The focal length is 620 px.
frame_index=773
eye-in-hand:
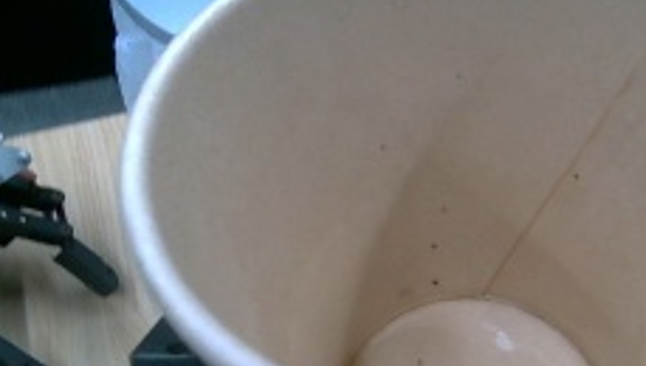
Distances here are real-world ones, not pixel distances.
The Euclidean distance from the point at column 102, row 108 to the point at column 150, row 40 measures 132.9 centimeters.
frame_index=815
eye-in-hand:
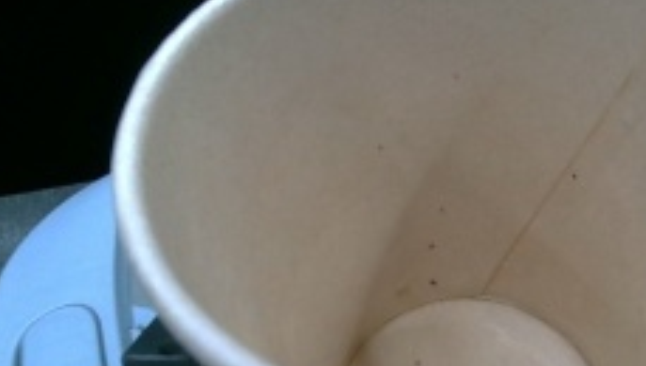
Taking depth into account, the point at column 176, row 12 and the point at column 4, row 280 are 115.8 centimeters apart.
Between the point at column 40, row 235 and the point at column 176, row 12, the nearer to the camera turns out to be the point at column 40, row 235.
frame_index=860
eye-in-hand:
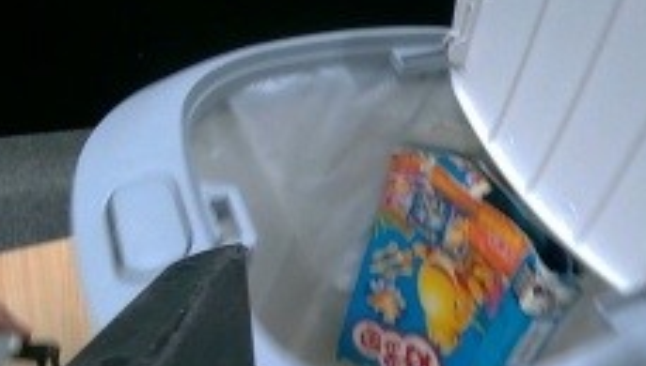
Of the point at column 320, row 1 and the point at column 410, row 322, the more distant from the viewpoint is the point at column 320, row 1.
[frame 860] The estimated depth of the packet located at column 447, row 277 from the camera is 31.3 centimeters.
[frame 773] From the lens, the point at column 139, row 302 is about 41.5 centimeters away.
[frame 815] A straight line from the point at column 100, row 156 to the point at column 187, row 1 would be 41.3 centimeters long.
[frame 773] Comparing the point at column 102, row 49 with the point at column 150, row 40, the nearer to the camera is the point at column 150, row 40.
